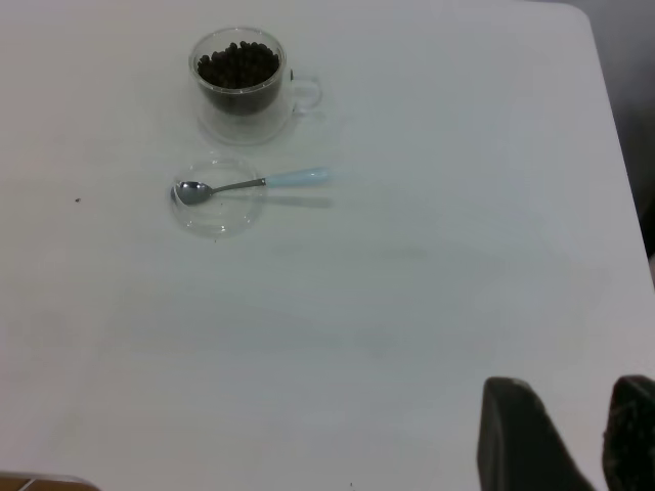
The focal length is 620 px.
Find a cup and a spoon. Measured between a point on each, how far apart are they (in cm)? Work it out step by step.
Cup: at (239, 117), depth ≈ 60.1 cm
Spoon: at (191, 193), depth ≈ 57.9 cm
Offset in the image plane ≈ 8.7 cm
Depth offset = 60.1 - 57.9 = 2.2 cm
Straight-line distance = √(offset in the image plane² + depth offset²) = √(8.7² + 2.2²) = 9.0 cm
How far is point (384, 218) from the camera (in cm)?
57.2
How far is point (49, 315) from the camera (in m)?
0.52
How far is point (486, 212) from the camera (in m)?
0.58
